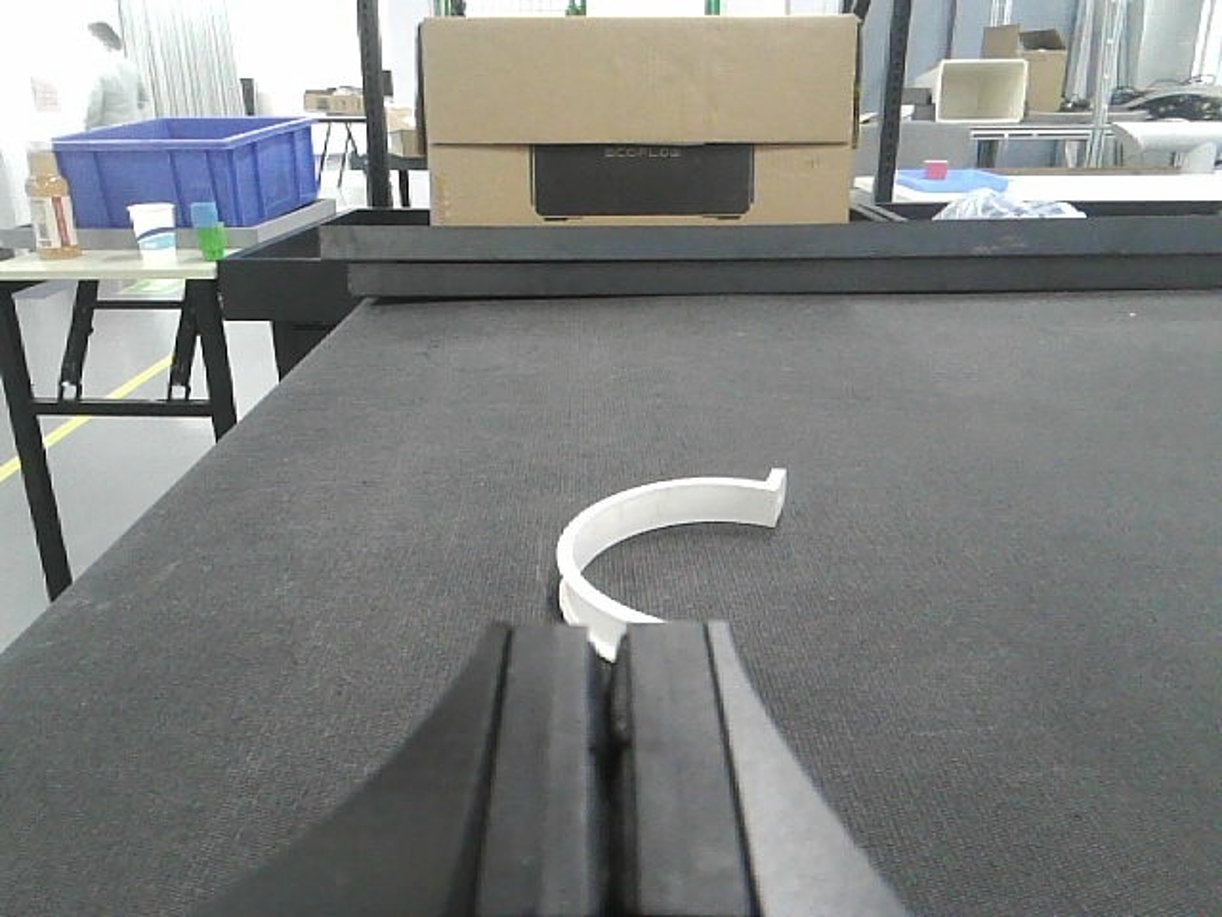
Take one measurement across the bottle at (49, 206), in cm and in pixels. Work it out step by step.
True size ~ 18.5 cm
Endpoints: (37, 144), (60, 258)
Apparent size = sqrt((60 - 37)**2 + (258 - 144)**2) = 116 px
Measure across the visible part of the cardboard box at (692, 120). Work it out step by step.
True size ~ 46.3 cm
Endpoints: (425, 122), (852, 119)
Apparent size = sqrt((852 - 425)**2 + (122 - 119)**2) = 427 px
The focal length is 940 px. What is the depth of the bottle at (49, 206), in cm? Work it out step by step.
Depth = focal length * true size / apparent size = 940 * 18.5 / 116 = 149.9 cm
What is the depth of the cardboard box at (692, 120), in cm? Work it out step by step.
Depth = focal length * true size / apparent size = 940 * 46.3 / 427 = 101.9 cm
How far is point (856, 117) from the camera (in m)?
1.055
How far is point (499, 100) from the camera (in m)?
1.014
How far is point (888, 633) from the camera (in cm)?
41.4
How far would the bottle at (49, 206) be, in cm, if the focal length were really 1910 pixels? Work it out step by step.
Depth = focal length * true size / apparent size = 1910 * 18.5 / 116 = 304.6 cm
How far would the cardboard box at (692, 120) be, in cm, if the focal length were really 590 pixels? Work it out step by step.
Depth = focal length * true size / apparent size = 590 * 46.3 / 427 = 64.0 cm
